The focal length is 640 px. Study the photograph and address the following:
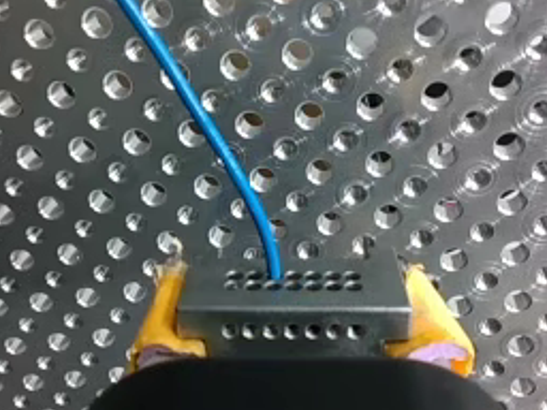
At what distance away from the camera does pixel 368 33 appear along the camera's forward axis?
193 mm

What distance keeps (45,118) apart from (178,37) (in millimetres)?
57

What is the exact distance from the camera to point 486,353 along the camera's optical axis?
0.796ft

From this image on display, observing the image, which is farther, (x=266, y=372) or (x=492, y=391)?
(x=492, y=391)

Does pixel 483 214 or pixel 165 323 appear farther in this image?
pixel 483 214

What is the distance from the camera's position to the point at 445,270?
0.746 feet

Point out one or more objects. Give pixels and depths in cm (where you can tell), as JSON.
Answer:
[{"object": "blue cable", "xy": [191, 99]}, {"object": "grey connector", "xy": [298, 312], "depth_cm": 11.6}]

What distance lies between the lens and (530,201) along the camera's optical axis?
0.694 ft

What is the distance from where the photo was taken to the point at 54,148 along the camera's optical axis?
22.6cm

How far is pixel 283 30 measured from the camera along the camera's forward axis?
19.6cm

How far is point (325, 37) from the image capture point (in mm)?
195

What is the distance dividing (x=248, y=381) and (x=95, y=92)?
0.156 meters

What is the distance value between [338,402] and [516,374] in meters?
0.193

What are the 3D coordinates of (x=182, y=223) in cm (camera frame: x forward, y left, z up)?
(23.3, 3.3, -0.7)

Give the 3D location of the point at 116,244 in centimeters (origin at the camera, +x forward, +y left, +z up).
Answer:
(24.5, 6.0, -1.5)

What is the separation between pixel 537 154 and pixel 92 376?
0.197m

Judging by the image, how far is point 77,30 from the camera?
20.5 centimetres

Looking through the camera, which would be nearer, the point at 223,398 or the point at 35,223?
the point at 223,398
